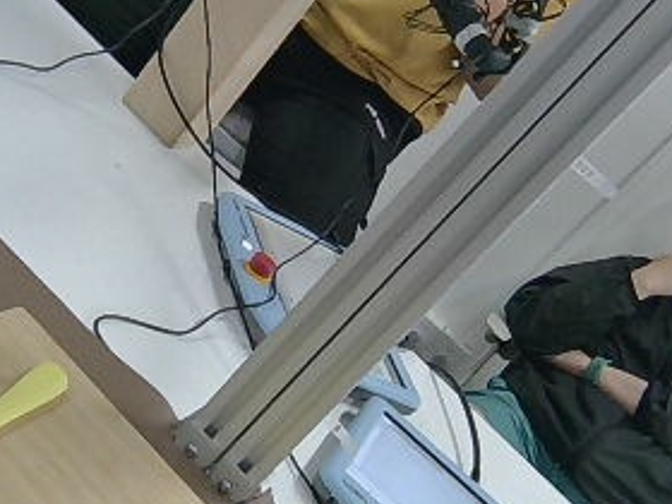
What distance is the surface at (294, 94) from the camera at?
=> 1671 mm
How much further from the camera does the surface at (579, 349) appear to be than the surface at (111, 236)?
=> 1008 mm
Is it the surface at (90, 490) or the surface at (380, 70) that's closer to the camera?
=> the surface at (90, 490)
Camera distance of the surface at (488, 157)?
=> 638 mm
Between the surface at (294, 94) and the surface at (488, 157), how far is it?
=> 1060 mm
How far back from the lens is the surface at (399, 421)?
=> 1167 mm
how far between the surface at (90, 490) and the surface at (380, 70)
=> 1188 mm
